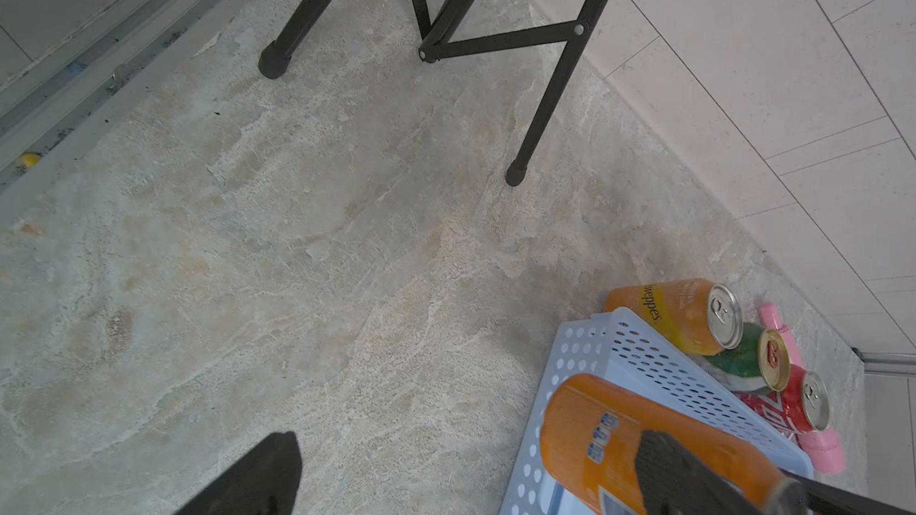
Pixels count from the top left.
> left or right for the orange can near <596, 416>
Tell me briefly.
Right, judging by the image.
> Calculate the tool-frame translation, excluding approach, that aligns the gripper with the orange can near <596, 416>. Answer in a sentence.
The gripper should go 6.7 cm right and 8.0 cm down.
